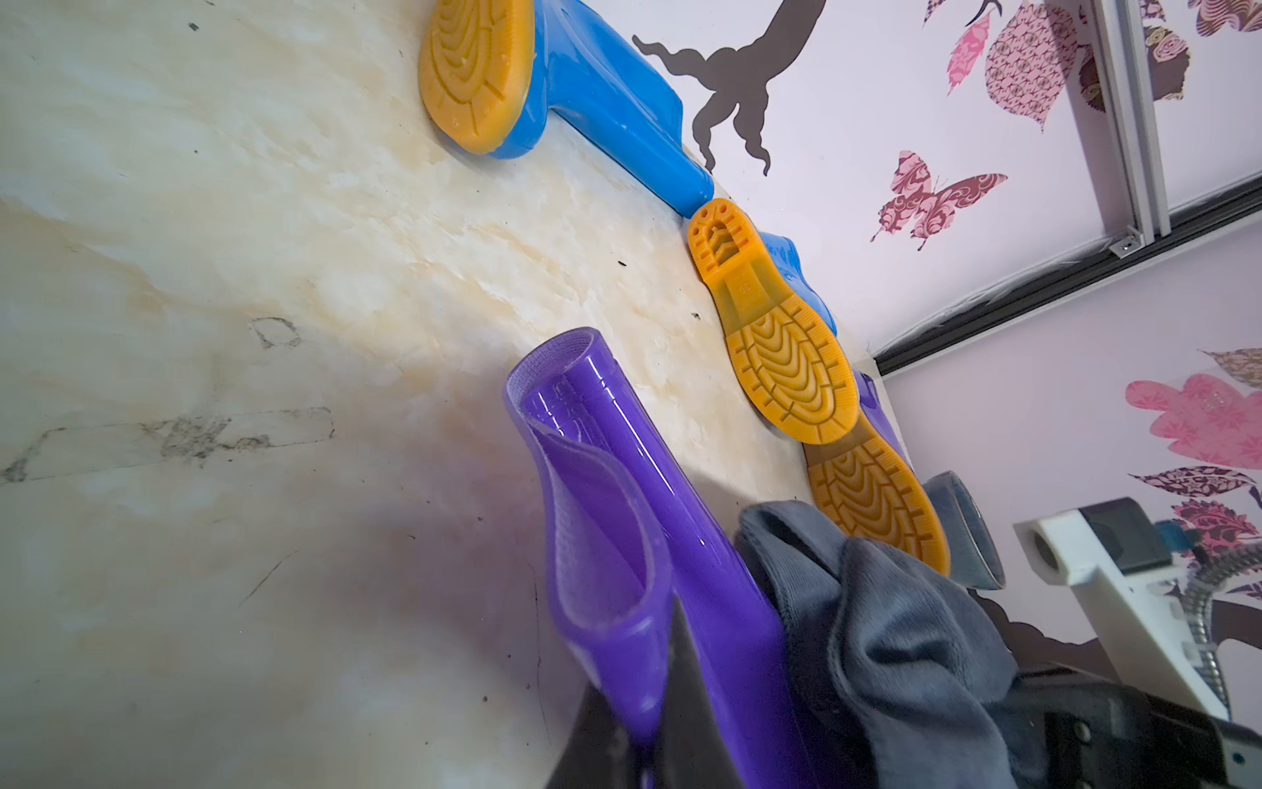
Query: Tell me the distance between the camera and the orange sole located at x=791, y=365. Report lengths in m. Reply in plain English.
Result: The camera is 0.380 m from the orange sole located at x=791, y=365.
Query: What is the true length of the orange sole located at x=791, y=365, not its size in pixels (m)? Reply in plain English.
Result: It measures roughly 0.232 m.
